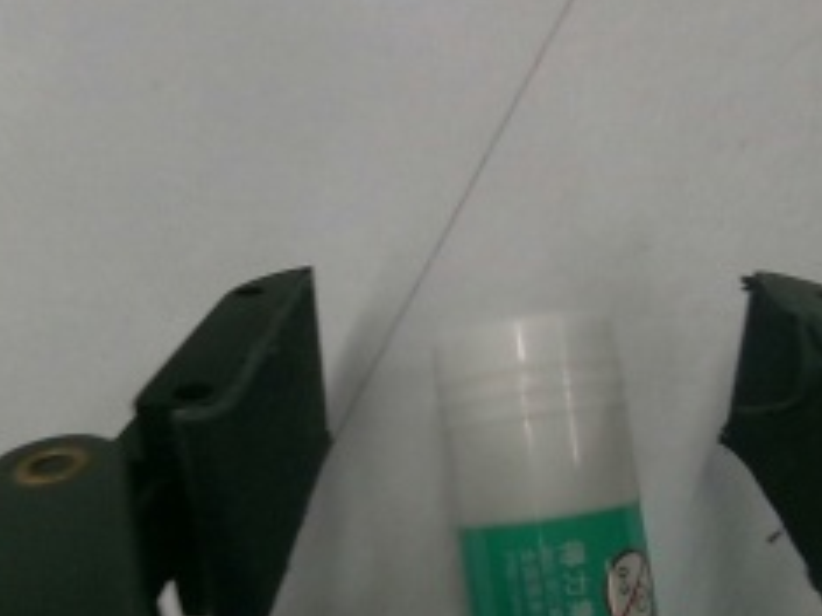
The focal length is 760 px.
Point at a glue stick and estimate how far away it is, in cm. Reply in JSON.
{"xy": [561, 558], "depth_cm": 9.1}
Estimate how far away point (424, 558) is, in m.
0.116
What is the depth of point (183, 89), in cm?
12.3
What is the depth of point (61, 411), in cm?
11.6
